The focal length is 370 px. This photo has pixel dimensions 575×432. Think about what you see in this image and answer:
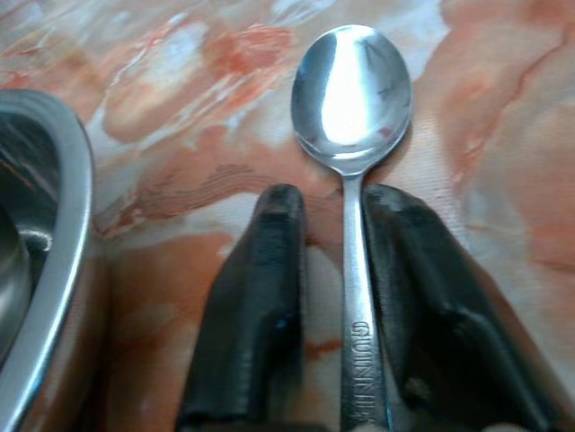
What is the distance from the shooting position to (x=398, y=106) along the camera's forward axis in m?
0.119

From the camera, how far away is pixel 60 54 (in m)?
0.250

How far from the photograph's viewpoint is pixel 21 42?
0.942ft

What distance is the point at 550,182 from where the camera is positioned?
0.092m

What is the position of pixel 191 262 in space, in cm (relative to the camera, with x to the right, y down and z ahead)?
(-3.0, 1.6, 11.4)

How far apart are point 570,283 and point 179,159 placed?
0.127m

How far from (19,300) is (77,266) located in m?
0.074

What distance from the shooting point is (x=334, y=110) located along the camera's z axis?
0.123 m

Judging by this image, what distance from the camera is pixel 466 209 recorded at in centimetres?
9.5

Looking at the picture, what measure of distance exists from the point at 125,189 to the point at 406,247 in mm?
113

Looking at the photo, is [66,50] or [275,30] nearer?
[275,30]

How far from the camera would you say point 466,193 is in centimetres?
9.7

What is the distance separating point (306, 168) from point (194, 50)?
0.360 feet

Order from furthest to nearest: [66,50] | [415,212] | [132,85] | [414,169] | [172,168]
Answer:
[66,50]
[132,85]
[172,168]
[414,169]
[415,212]

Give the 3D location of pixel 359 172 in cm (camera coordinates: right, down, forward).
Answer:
(2.2, -1.2, 11.1)

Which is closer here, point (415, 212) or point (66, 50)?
point (415, 212)

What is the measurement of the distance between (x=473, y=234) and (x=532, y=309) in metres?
0.021

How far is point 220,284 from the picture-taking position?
0.066 m

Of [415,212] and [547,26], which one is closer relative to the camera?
[415,212]

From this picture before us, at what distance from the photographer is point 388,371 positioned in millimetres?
77

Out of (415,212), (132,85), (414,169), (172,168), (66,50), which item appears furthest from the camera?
(66,50)

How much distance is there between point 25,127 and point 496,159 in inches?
4.92

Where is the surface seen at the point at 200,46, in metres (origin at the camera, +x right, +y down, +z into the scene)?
(-0.045, -0.086, 0.191)
